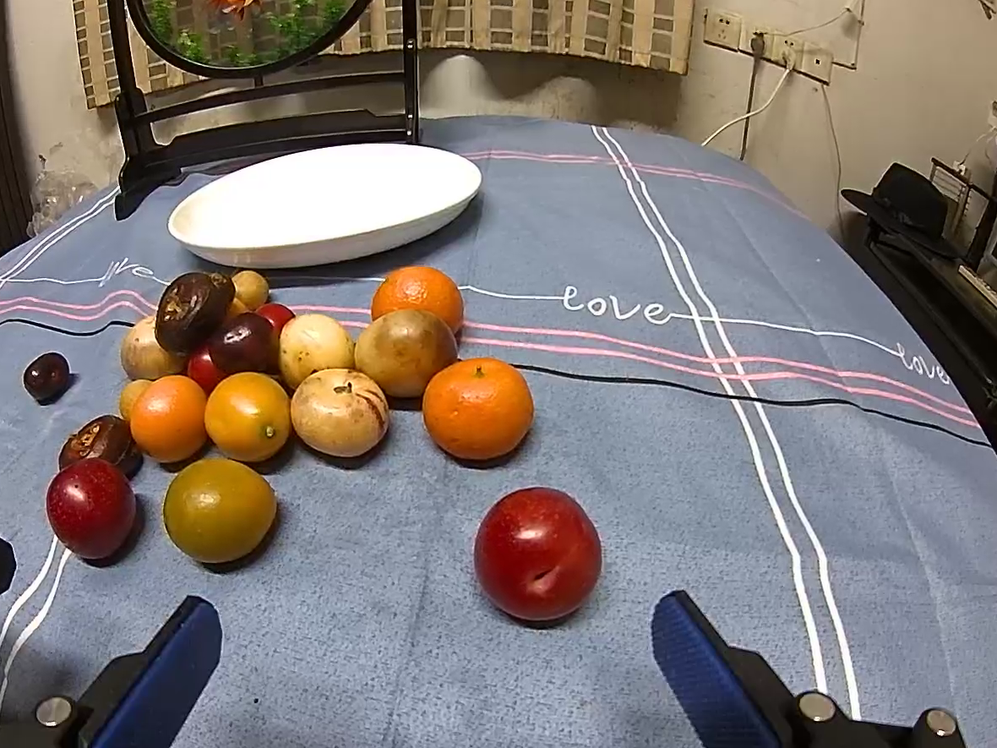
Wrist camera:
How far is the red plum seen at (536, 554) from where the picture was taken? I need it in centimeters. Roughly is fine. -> 15 centimetres.
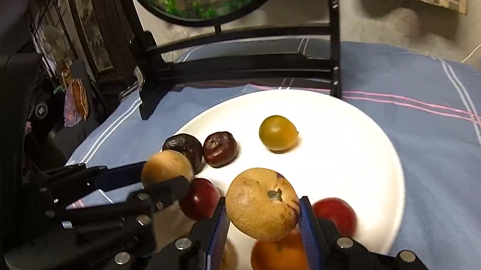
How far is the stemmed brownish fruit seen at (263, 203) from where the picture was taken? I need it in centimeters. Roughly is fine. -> 10 centimetres.
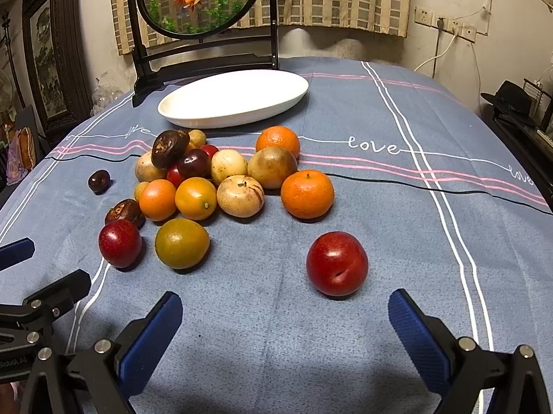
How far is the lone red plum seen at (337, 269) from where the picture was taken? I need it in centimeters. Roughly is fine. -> 14 centimetres.
